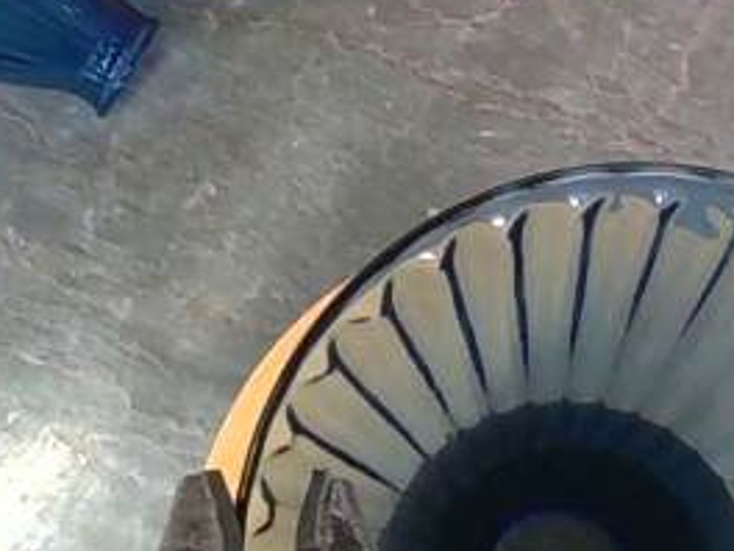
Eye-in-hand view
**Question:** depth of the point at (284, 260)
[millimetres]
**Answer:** 345 mm.

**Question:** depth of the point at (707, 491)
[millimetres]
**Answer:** 177 mm.

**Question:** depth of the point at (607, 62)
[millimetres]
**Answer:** 352 mm.

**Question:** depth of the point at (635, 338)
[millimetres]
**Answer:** 163 mm.

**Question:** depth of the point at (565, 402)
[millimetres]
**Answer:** 173 mm.

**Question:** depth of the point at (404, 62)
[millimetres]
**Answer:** 355 mm.

